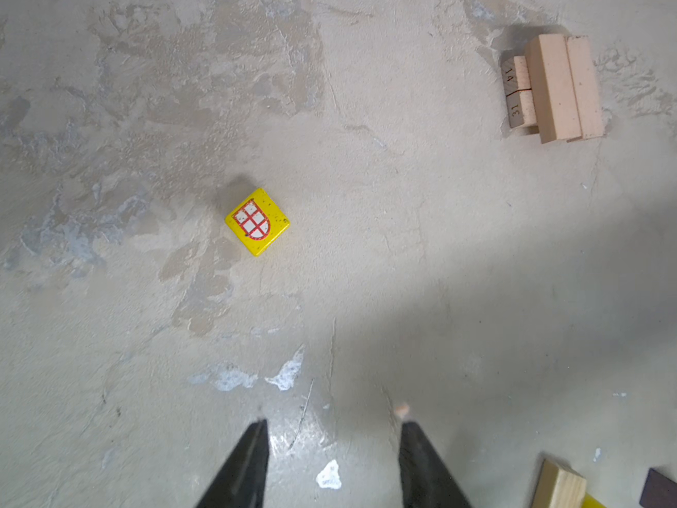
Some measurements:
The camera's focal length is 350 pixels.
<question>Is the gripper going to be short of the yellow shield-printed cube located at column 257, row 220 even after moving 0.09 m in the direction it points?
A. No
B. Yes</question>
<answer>B. Yes</answer>
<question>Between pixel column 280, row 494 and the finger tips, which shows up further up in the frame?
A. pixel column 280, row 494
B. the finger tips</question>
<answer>B. the finger tips</answer>
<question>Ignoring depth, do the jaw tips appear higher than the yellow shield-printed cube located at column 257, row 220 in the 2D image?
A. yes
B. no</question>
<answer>B. no</answer>
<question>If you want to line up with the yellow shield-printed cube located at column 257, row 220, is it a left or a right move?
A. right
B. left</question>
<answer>B. left</answer>
